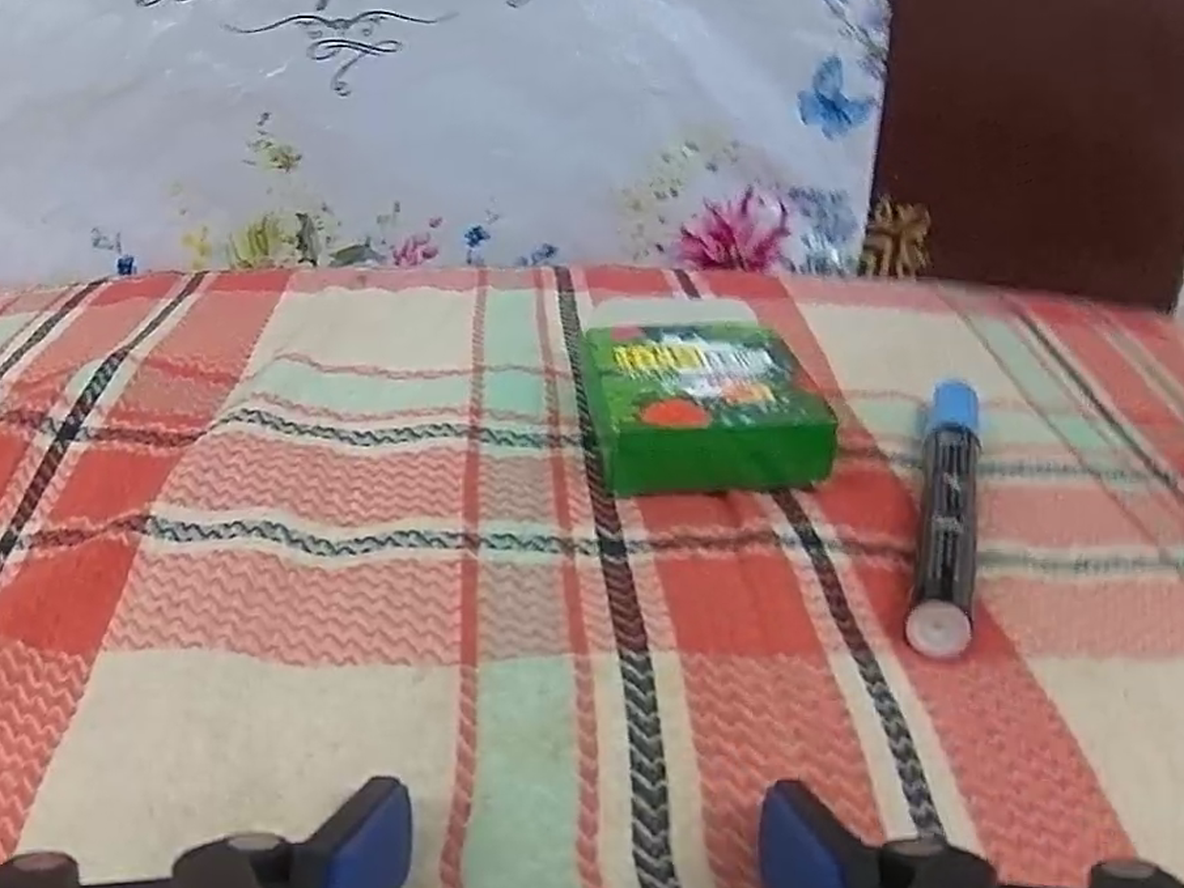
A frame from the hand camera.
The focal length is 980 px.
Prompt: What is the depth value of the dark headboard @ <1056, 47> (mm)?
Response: 371 mm

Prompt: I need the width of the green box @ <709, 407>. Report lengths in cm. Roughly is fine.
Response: 6 cm

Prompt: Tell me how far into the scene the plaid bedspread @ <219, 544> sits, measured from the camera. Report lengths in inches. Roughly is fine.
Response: 8 in

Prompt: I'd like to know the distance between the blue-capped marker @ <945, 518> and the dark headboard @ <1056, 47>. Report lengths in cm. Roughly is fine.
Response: 31 cm

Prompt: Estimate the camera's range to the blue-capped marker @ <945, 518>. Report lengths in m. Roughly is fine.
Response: 0.23 m

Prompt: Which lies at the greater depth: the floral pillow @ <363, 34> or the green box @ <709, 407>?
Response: the floral pillow

